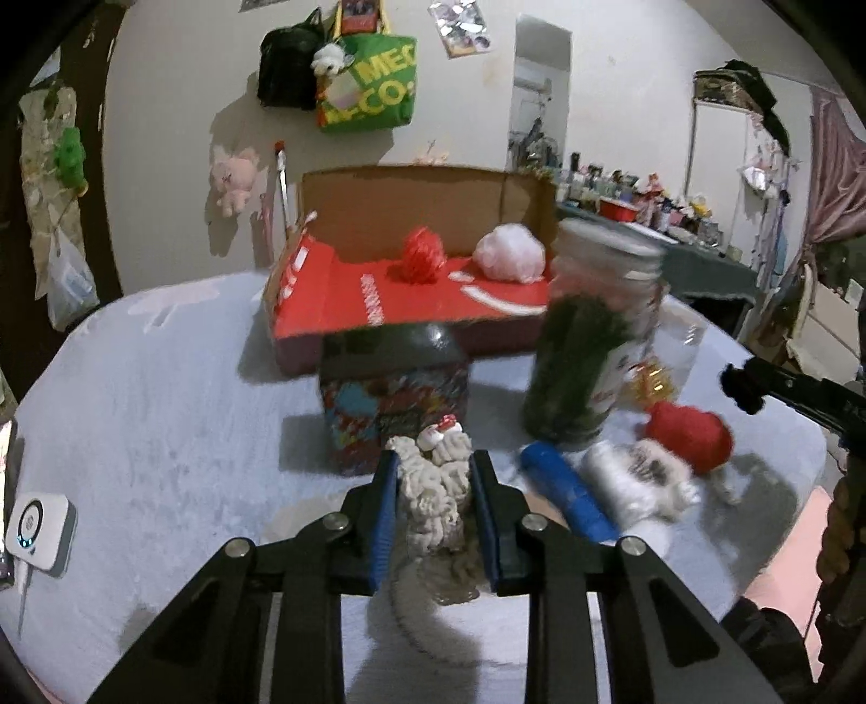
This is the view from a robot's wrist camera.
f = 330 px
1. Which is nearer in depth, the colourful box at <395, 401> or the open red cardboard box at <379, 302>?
I'd say the colourful box.
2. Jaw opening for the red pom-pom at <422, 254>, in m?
Around 0.053 m, I'd say.
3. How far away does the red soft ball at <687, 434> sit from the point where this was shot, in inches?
Somewhere near 6.6 in.
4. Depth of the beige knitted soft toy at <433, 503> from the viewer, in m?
It's about 0.103 m away.
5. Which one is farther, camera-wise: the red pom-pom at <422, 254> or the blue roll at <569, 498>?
It's the red pom-pom.
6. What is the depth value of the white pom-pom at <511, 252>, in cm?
I'd say 37.6 cm.
